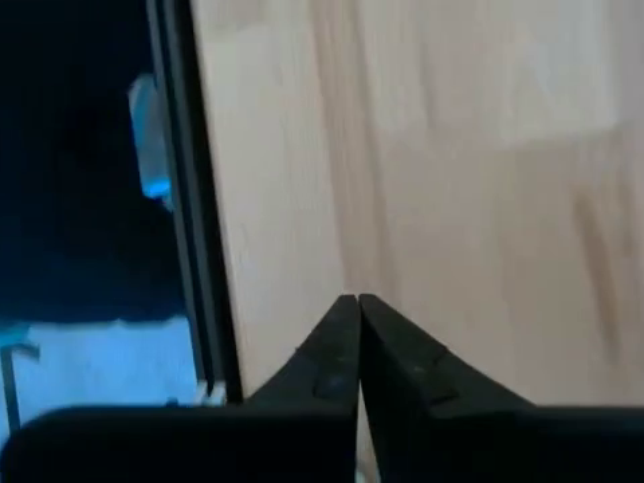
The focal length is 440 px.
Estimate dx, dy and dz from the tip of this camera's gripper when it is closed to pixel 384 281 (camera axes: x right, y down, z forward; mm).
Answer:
(19, -1, 93)

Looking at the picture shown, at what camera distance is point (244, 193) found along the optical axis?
230 mm

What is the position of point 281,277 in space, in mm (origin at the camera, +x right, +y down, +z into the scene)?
(-21, 18, 225)

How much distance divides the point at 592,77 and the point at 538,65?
0.064 ft

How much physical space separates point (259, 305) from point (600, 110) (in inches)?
6.85

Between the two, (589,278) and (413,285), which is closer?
(589,278)

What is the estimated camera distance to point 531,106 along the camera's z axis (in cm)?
17.2

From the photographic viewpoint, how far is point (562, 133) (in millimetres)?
168

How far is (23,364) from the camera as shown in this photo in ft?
4.442

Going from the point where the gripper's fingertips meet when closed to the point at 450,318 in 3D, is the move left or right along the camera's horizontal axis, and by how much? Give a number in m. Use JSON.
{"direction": "right", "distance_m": 0.046}

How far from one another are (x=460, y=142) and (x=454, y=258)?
49mm

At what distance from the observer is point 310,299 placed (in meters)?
0.218

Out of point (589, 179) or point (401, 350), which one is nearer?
point (401, 350)

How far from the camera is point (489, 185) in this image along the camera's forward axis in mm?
181

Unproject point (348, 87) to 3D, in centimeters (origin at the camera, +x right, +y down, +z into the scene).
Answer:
(1.2, -7.1, 20.3)

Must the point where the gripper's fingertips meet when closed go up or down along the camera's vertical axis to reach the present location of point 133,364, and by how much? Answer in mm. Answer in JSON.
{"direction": "down", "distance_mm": 309}

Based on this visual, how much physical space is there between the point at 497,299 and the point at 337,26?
0.467 ft

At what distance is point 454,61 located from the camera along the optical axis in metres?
0.183

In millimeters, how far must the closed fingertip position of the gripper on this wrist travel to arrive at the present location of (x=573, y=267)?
107

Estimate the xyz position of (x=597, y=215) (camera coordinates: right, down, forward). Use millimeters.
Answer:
(105, -10, 165)

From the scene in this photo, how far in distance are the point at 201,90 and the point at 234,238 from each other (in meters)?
0.082

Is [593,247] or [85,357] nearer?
[593,247]

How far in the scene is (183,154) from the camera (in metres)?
0.240

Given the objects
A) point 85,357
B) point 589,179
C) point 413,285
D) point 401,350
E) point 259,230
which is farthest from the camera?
point 85,357

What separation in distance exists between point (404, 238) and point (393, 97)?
0.206ft

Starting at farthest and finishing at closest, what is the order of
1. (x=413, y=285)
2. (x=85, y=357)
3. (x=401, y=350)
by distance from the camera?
(x=85, y=357) → (x=413, y=285) → (x=401, y=350)

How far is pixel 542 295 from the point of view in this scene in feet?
0.574
